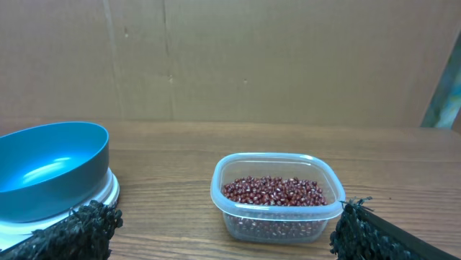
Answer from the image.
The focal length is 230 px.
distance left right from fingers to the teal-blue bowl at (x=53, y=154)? Left by 11.1 in
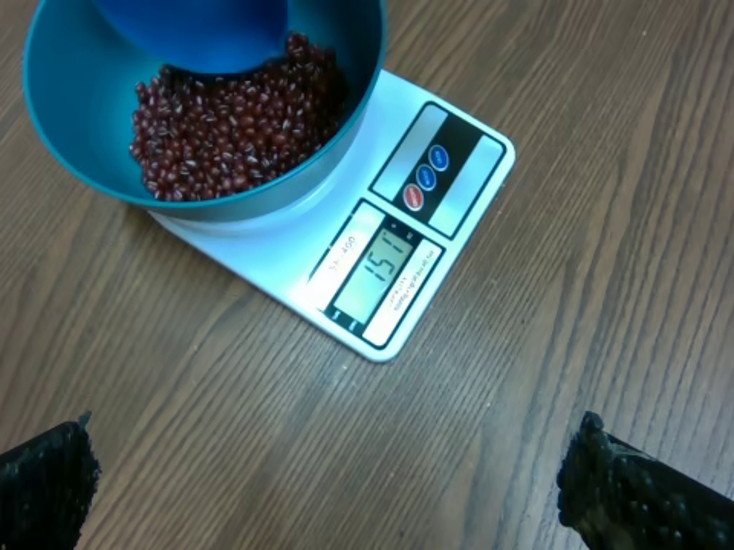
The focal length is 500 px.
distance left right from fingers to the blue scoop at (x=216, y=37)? Left by 2.3 in
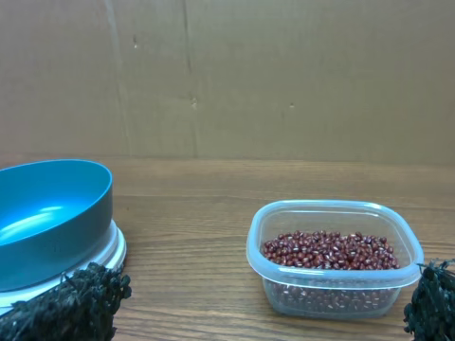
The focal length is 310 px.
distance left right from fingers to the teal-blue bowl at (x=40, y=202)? Left by 11.1 in
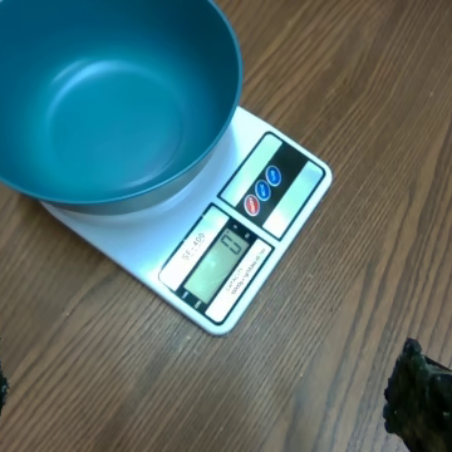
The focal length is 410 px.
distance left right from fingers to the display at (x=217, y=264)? Right by 0.4 in
